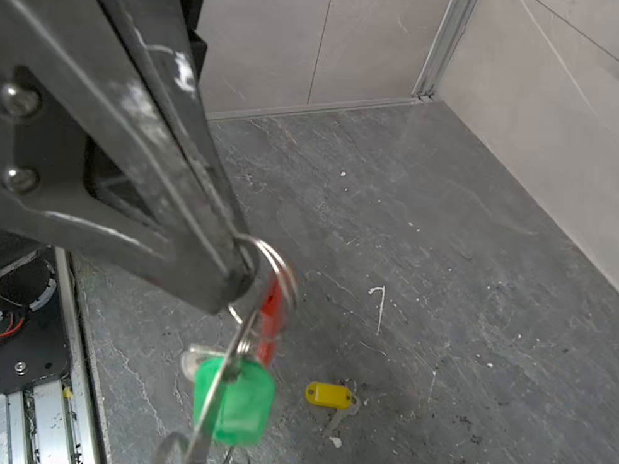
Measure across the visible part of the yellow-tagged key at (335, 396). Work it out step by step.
Actual size ≈ 5.0 cm
Edge pixels: (305, 391), (353, 400)
Size in the image = √((353 − 305)² + (400 − 391)²) = 49 px
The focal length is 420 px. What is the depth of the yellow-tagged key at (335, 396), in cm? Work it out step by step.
Depth = focal length × actual size / size in the image = 420 × 5.0 / 49 = 42.9 cm
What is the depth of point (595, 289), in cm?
64.8
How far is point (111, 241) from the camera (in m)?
0.106
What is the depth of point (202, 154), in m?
0.099
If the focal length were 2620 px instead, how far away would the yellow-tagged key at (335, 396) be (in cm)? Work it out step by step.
Depth = focal length × actual size / size in the image = 2620 × 5.0 / 49 = 267.3 cm
